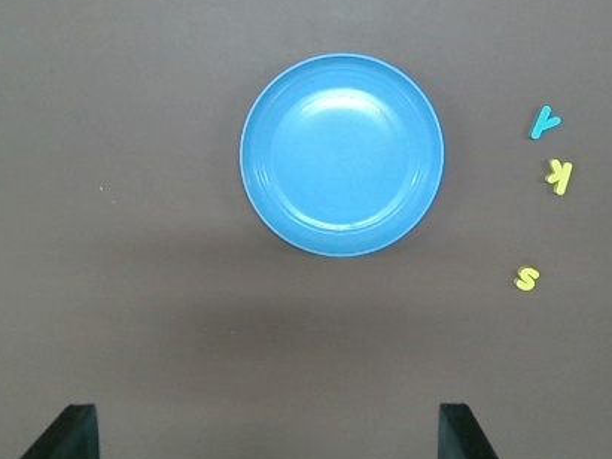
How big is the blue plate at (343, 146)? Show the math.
True size ≈ 19.7 cm
Edge pixels: (240, 154), (442, 154)
Apparent size = 442 − 240 = 202 px
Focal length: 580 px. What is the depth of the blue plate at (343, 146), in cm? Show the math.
Depth = focal length × true size / apparent size = 580 × 19.7 / 202 = 56.6 cm
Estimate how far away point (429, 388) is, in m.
0.623
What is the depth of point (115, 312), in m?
0.608
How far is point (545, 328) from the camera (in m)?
0.614
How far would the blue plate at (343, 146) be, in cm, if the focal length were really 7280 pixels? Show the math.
Depth = focal length × true size / apparent size = 7280 × 19.7 / 202 = 710.0 cm
